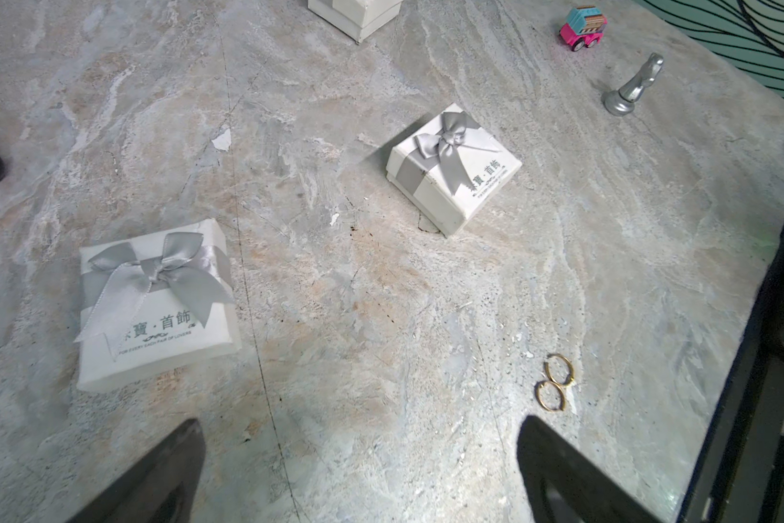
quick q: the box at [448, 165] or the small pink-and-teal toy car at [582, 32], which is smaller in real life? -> small pink-and-teal toy car
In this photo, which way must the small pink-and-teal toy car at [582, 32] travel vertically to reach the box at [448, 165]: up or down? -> down
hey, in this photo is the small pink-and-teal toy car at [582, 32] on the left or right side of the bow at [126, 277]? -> right
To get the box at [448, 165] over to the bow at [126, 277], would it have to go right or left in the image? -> left
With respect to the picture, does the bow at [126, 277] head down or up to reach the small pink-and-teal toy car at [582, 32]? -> up
